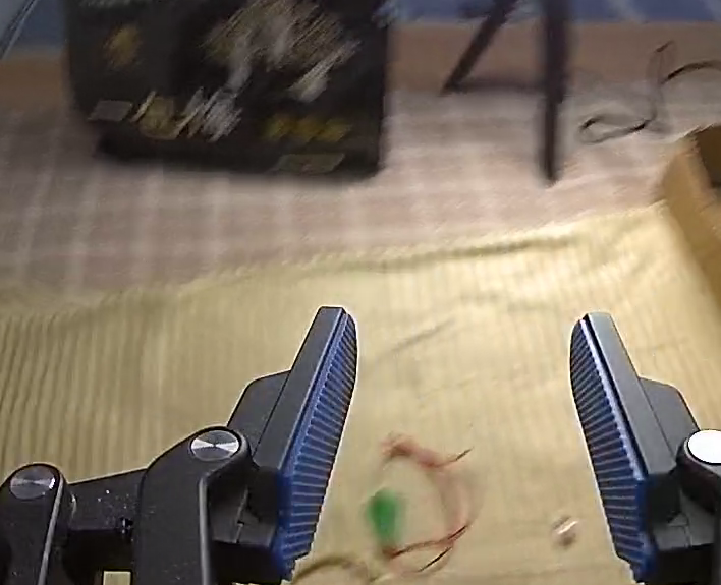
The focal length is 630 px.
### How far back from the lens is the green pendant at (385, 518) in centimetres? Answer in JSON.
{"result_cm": 31.5}

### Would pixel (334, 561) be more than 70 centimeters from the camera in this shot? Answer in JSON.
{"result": false}

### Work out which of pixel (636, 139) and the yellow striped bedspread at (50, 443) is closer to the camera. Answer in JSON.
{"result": "yellow striped bedspread at (50, 443)"}

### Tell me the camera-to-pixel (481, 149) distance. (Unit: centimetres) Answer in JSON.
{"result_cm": 47.3}

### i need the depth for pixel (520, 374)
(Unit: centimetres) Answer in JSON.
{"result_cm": 36.1}

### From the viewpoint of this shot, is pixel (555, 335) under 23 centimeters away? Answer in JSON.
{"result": false}

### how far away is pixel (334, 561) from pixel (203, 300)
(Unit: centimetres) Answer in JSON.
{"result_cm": 17.6}

